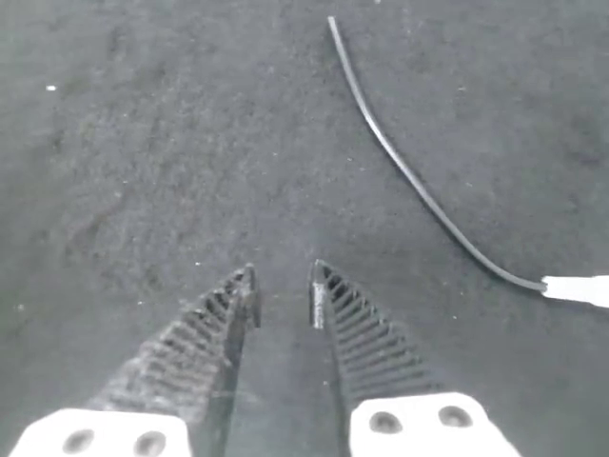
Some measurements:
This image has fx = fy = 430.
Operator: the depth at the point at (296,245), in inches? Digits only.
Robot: 6.1
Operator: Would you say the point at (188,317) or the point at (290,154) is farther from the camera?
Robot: point at (290,154)
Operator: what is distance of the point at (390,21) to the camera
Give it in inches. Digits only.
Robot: 6.2
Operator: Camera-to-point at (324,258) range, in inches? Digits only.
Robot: 6.1
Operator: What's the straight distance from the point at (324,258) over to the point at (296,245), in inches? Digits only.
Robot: 0.4
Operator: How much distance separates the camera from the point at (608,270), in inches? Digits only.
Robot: 6.0
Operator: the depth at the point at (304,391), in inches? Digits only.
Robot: 6.0
